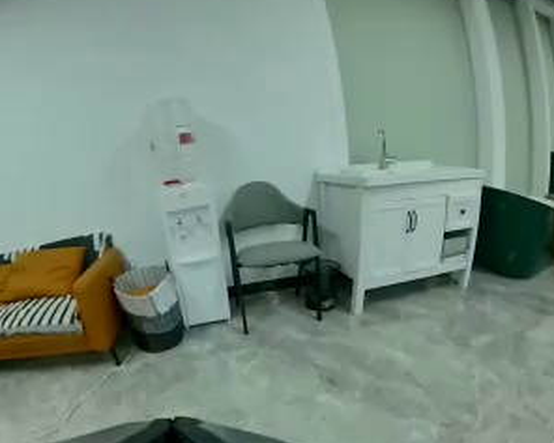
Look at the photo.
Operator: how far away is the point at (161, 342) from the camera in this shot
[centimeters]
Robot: 131.2 centimeters.
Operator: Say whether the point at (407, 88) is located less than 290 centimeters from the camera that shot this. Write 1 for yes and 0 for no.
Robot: 1
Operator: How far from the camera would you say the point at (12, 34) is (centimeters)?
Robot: 113.7 centimeters.
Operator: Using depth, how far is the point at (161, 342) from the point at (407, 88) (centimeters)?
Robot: 246.6 centimeters.
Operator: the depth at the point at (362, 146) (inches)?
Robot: 84.3 inches.
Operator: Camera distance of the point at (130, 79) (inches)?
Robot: 58.0 inches.
